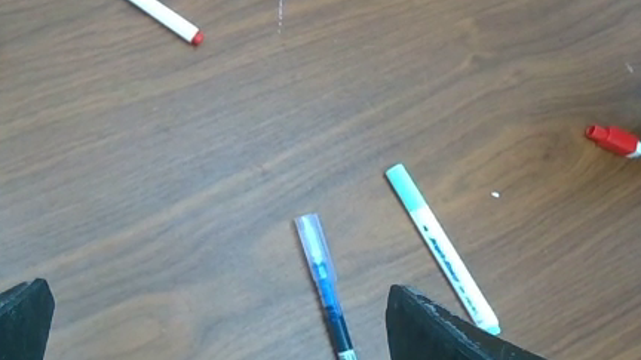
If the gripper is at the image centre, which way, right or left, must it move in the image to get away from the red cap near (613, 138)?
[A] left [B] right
[A]
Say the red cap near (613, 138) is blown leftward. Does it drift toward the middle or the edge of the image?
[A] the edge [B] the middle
[B]
